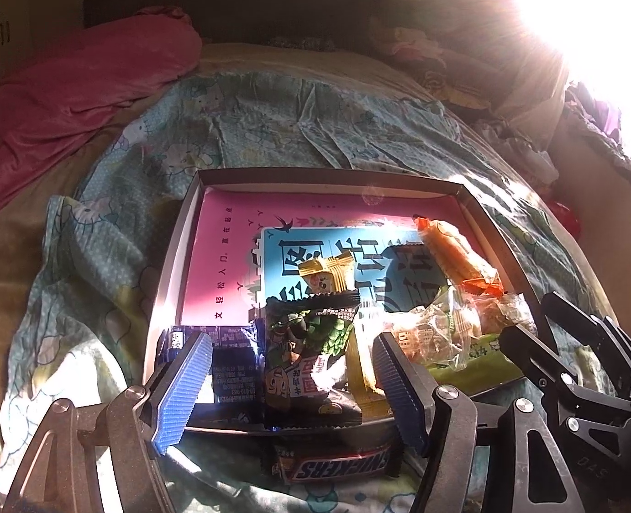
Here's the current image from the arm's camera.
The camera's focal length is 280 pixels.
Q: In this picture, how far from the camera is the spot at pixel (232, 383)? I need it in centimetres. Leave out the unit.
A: 13.5
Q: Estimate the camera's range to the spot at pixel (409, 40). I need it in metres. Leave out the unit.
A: 1.170
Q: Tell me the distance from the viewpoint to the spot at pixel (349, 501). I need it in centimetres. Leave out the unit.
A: 11.6
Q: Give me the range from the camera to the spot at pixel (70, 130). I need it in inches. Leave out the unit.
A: 12.7
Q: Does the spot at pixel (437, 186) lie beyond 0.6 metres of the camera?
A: no
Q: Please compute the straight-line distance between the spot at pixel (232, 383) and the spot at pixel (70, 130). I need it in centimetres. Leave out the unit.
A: 52.5
